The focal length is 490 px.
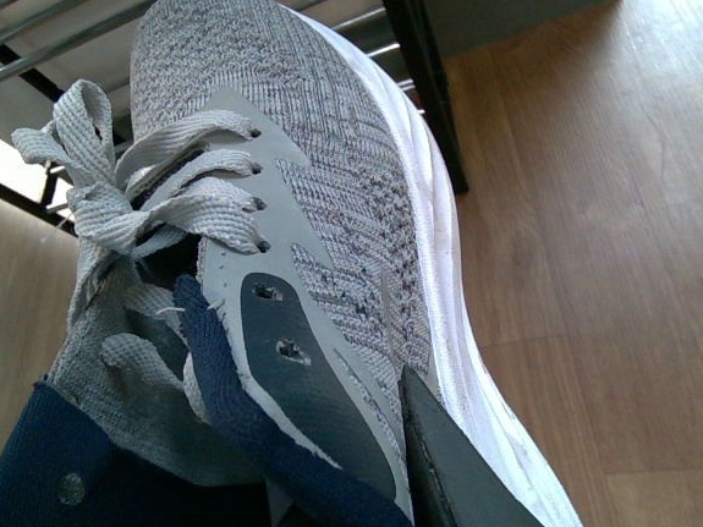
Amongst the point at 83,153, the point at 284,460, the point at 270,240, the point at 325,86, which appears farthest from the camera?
the point at 325,86

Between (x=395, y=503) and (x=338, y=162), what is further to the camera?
(x=338, y=162)

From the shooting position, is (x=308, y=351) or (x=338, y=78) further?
(x=338, y=78)

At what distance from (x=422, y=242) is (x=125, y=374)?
0.258ft

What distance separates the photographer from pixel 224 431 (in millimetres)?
65

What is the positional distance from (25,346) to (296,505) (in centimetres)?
93.4

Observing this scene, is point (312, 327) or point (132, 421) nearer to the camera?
point (312, 327)

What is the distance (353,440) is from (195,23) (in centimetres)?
14.8

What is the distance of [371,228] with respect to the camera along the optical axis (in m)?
0.12

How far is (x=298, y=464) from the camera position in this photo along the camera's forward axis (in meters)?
0.06

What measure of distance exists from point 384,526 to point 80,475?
69 mm

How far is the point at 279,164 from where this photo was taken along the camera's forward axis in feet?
0.37

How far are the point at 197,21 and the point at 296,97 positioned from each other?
56 millimetres

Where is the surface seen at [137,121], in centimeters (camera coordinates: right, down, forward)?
(-6.6, -4.3, 14.9)

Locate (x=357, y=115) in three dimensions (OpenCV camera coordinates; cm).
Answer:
(0.2, -4.2, 13.9)

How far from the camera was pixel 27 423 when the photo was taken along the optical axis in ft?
0.30

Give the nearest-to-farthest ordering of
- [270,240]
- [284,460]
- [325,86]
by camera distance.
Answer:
[284,460]
[270,240]
[325,86]

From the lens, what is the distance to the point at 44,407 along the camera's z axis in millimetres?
94

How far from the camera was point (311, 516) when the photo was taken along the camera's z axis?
0.06 meters

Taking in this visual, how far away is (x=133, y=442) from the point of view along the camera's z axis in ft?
0.34

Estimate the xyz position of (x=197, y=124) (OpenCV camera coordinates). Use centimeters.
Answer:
(-3.7, -3.3, 11.6)

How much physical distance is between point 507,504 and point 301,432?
0.03 m

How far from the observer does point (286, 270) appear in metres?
0.09
